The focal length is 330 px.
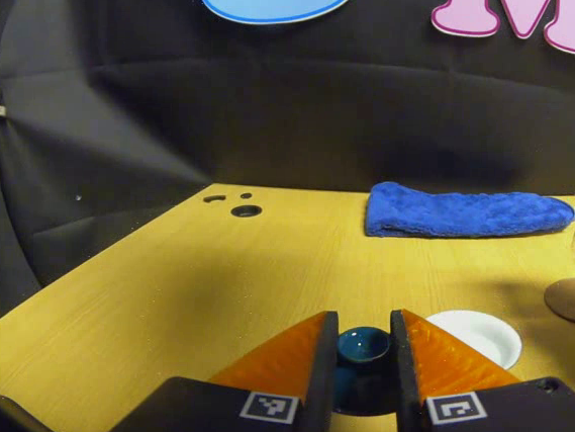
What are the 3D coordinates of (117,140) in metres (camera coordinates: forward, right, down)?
(0.641, -0.387, -0.167)

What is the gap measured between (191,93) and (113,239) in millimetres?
433

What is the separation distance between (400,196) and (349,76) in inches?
10.28

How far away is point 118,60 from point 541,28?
0.79m

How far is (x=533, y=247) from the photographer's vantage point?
37.6cm

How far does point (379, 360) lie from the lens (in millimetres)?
114

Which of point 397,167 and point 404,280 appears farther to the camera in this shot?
point 397,167

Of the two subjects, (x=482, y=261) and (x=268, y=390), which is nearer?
(x=268, y=390)

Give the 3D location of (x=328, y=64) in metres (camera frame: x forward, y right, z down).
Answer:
(0.474, 0.058, -0.276)

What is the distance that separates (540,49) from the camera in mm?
343

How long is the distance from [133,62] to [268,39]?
288mm

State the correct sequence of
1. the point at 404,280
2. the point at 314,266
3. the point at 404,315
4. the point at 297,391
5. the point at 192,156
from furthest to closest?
the point at 192,156 > the point at 314,266 > the point at 404,280 > the point at 404,315 > the point at 297,391

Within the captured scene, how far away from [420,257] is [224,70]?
0.47 meters

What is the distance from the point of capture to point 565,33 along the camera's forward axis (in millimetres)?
302

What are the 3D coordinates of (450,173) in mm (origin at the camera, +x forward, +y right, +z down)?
(543, 296, -84)

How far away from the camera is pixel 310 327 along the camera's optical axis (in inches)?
5.30

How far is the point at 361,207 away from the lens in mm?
588

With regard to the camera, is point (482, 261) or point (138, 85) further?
point (138, 85)

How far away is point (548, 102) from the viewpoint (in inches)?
15.59

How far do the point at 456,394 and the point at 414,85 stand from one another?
0.51 metres

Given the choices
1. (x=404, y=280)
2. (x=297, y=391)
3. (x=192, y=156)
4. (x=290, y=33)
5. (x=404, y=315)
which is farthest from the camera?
(x=192, y=156)

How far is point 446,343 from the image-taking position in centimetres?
10.7

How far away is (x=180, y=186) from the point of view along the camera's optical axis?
0.73 m
